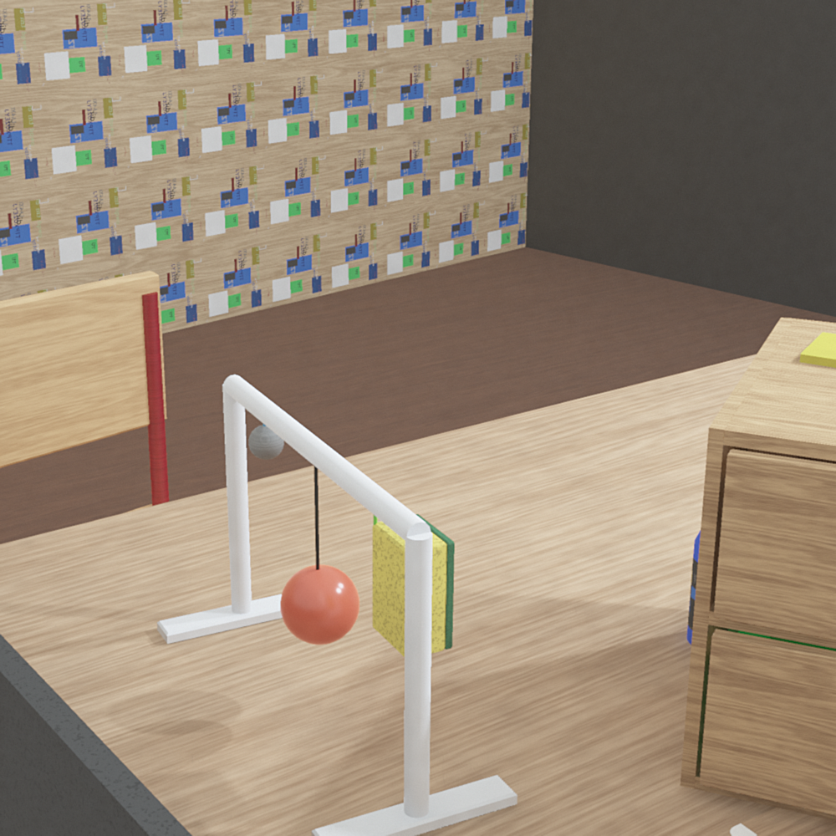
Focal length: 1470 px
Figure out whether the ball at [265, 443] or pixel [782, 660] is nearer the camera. pixel [782, 660]
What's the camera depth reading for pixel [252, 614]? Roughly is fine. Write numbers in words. one thousand four hundred eight millimetres
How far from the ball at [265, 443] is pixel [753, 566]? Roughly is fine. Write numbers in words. four hundred thirty-five millimetres
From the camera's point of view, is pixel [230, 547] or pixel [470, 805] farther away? pixel [230, 547]
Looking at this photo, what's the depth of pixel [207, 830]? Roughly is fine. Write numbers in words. one thousand one hundred five millimetres
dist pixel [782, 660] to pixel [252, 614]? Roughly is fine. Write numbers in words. five hundred thirty-seven millimetres
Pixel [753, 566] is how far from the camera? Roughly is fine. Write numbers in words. one thousand sixty-eight millimetres
